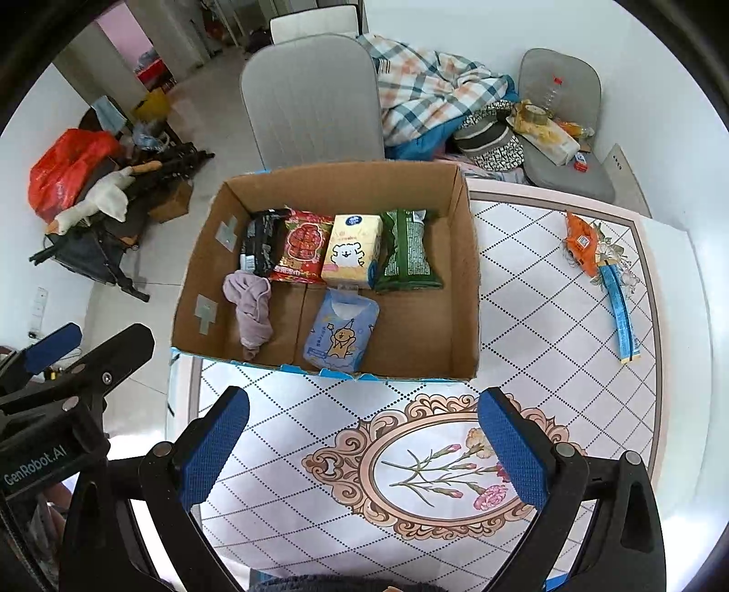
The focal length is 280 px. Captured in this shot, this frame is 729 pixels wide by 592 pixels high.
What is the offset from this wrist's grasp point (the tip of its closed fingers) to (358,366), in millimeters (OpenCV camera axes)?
(-5, 29, 185)

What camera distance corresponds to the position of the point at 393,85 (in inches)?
26.56

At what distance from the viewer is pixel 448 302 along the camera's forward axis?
13.66 inches

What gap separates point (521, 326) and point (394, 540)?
33.7 centimetres

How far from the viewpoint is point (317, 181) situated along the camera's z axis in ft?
1.111

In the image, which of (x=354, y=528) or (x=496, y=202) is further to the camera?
(x=496, y=202)

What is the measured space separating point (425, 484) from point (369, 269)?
0.279 meters

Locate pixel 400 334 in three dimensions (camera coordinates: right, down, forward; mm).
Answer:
(48, 32, 345)

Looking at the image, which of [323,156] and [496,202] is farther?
[323,156]

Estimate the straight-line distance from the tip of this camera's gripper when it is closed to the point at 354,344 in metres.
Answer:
0.182

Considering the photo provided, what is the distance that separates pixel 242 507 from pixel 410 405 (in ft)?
0.964

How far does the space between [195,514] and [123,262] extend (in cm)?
189.8

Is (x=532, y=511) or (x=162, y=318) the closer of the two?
(x=532, y=511)

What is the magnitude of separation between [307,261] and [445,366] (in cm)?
22.2

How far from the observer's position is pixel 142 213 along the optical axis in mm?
1291

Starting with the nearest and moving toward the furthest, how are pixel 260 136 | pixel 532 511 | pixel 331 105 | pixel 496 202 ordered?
pixel 532 511
pixel 496 202
pixel 331 105
pixel 260 136

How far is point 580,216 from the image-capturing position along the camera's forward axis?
14.28 inches

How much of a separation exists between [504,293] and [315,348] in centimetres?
26.0

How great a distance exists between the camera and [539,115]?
0.654m

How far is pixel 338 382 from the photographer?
34.8cm

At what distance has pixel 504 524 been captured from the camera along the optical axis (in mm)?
261

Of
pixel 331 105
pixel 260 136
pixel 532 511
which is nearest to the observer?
pixel 532 511

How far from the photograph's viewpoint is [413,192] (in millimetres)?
342

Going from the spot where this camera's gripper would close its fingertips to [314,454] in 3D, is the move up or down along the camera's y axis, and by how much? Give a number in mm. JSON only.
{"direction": "down", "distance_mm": 152}

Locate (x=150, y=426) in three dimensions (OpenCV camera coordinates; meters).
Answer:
(-1.128, 0.626, 1.087)

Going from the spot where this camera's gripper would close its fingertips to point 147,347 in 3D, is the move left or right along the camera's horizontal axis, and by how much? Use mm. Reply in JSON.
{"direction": "left", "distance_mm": 99}

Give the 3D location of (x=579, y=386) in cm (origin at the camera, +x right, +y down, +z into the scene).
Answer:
(30.7, 10.9, 29.7)
